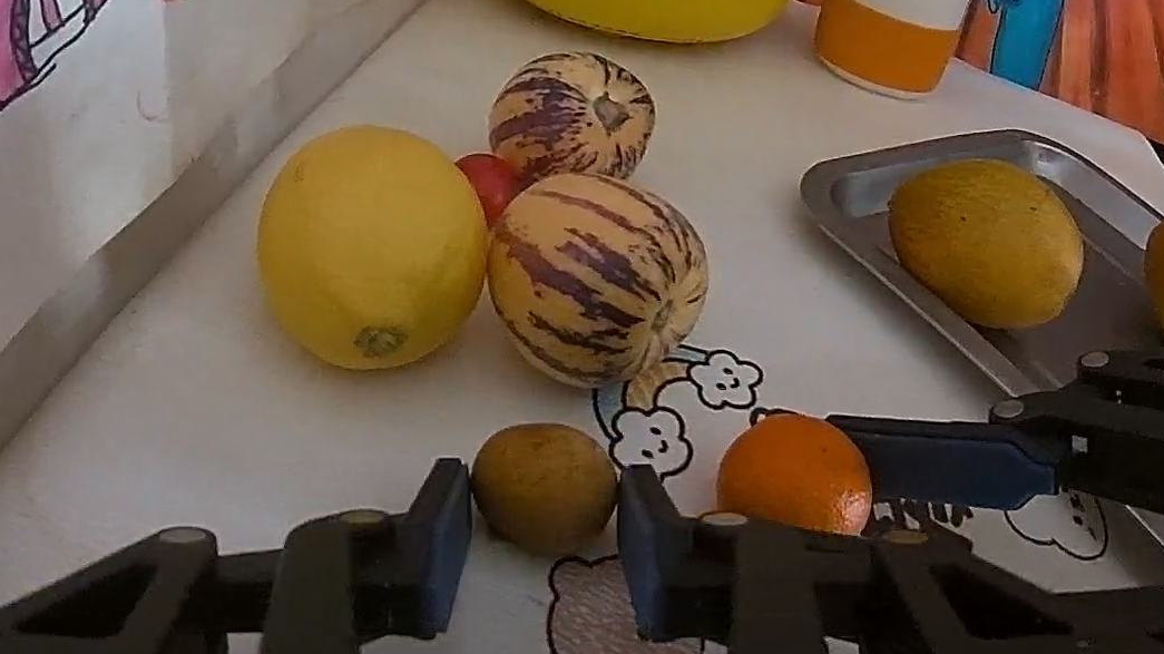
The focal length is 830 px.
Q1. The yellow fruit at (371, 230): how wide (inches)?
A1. 2.0 inches, roughly.

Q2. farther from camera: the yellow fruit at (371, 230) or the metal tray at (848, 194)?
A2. I'd go with the metal tray.

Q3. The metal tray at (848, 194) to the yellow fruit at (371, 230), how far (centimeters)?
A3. I'd say 19.6 centimeters.

